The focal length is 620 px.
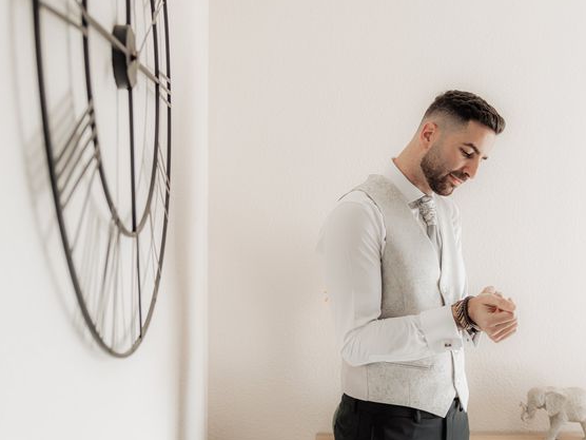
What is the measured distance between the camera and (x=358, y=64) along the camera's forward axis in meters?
2.06

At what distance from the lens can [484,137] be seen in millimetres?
1397

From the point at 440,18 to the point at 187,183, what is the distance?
1078 millimetres

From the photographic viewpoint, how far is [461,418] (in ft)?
4.80

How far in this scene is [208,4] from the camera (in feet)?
6.64

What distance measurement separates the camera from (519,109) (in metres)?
2.09

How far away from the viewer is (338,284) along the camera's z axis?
4.41 ft

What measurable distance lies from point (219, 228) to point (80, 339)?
139 cm

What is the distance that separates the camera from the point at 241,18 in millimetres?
2035

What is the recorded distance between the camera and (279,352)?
6.82 ft

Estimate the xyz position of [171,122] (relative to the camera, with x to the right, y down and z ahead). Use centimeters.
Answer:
(-25, -20, 128)

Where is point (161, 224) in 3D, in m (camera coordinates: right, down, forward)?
(-0.25, 0.01, 1.19)

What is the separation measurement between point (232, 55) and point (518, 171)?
3.39 feet

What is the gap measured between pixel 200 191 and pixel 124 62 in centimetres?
108

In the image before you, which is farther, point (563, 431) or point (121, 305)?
point (563, 431)

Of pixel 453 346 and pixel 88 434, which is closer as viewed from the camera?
pixel 88 434

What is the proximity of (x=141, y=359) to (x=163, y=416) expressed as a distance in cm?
28

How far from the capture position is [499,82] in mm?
2082

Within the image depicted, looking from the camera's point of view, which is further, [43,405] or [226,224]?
[226,224]

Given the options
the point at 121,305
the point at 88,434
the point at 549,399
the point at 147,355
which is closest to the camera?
the point at 88,434

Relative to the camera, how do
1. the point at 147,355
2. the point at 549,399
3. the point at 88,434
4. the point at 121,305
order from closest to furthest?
the point at 88,434
the point at 121,305
the point at 147,355
the point at 549,399

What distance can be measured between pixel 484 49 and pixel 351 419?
52.0 inches

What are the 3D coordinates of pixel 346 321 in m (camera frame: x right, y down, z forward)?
(0.12, 0.22, 1.35)
